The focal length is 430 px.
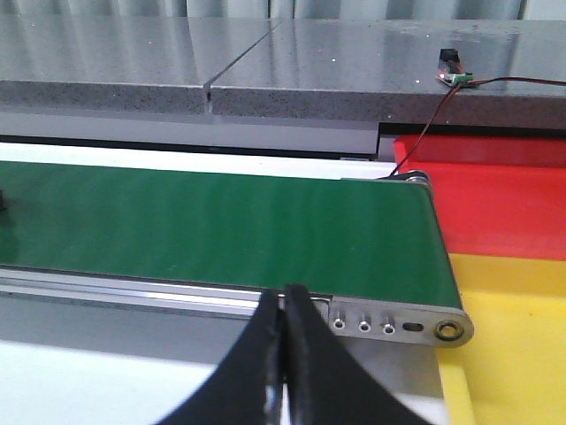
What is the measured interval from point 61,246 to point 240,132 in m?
0.323

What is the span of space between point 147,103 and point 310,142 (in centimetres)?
22.2

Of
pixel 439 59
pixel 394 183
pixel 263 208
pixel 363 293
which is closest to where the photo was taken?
pixel 363 293

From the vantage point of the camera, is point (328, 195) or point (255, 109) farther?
point (255, 109)

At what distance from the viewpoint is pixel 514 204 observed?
1.517ft

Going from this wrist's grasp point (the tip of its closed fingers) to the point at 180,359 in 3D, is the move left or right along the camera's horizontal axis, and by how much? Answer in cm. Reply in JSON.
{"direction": "left", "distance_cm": 7.4}

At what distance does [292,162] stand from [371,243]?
0.948 ft

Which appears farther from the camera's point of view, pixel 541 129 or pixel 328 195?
pixel 541 129

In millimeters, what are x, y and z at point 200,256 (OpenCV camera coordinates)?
(-57, 36, 291)

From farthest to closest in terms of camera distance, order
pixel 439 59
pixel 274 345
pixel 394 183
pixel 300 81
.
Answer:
1. pixel 439 59
2. pixel 300 81
3. pixel 394 183
4. pixel 274 345

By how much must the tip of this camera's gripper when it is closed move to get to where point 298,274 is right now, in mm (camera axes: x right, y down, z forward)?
(7, 13, 156)

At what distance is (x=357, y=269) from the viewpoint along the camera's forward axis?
0.900 feet

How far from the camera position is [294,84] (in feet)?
1.798

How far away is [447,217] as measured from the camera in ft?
1.458

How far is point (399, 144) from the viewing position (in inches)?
21.39

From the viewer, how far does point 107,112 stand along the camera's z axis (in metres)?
0.601

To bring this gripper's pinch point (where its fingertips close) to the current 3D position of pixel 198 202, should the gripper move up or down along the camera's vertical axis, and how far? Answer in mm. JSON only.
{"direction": "up", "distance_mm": 33}

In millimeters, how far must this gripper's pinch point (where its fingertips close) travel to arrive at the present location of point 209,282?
160

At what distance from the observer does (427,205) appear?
0.339 m

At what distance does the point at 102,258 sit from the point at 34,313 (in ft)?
0.341

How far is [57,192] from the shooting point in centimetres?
37.1

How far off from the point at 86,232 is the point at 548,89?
50.8 cm

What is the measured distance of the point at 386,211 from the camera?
1.095 feet

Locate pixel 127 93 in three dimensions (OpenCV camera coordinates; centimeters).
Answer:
(-20.7, -14.4, 57.2)

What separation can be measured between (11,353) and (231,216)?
0.597ft

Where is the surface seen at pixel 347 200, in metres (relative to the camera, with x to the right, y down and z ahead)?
(0.049, -0.002, 0.348)
